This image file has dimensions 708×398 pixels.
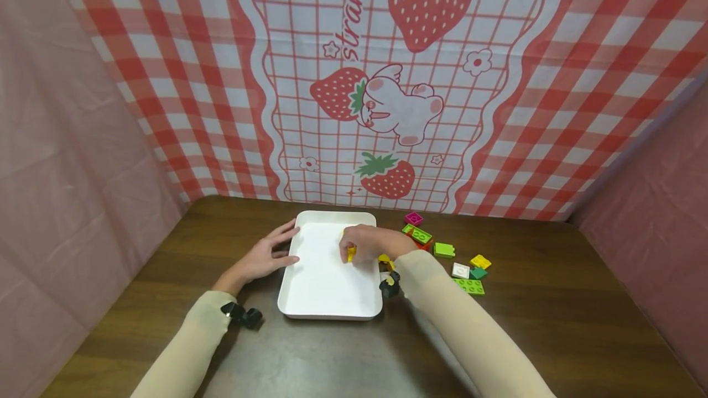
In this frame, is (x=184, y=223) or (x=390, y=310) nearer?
(x=390, y=310)

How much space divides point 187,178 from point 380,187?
0.49 m

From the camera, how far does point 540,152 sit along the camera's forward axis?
0.57 meters

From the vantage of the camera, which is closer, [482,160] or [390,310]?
[390,310]

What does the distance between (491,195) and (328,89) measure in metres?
0.47

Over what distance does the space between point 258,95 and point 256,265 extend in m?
0.35

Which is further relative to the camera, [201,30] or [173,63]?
[173,63]

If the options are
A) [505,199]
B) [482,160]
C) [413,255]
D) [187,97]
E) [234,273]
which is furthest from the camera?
[505,199]

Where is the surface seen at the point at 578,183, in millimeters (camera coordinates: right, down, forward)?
(528, -36, 614)

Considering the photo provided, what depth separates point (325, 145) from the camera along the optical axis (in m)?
0.58

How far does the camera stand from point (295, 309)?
1.594 feet

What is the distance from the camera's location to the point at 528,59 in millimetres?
445

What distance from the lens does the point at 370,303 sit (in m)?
0.51

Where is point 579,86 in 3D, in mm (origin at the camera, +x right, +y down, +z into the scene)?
(405, -216, 470)

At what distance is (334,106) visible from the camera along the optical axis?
51.2 cm

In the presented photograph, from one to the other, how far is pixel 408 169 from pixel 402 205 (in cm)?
12.6

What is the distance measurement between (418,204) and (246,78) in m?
0.50

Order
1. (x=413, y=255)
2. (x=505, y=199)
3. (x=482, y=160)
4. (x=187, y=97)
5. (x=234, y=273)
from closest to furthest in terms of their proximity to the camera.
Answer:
(x=413, y=255)
(x=234, y=273)
(x=187, y=97)
(x=482, y=160)
(x=505, y=199)

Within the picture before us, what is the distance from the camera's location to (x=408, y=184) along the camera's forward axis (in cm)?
65.8

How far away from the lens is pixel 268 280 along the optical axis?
0.55 m

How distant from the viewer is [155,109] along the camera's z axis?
0.54m

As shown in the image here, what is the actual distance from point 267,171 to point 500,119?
20.29 inches

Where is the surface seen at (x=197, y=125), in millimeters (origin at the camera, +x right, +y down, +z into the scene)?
(-324, -175, 579)
